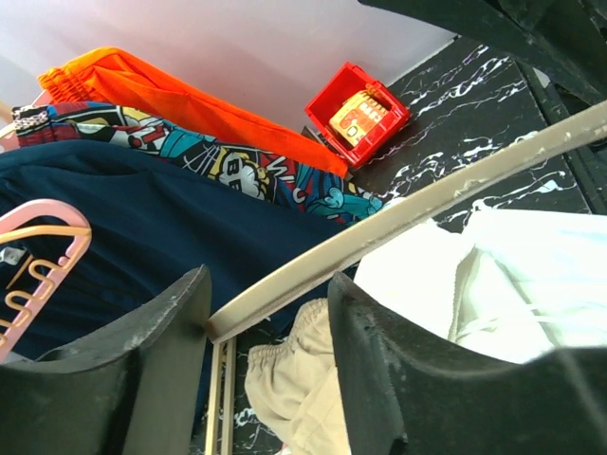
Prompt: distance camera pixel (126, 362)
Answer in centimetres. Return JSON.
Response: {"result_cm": 6.8}

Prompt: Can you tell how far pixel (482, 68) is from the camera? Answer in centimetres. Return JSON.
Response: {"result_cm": 63.8}

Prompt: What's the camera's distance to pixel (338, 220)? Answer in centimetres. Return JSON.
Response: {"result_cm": 65.1}

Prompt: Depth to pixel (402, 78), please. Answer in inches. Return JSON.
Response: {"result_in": 29.9}

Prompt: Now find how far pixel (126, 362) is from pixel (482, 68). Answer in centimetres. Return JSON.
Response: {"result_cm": 69.6}

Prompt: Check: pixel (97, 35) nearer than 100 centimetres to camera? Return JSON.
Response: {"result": true}

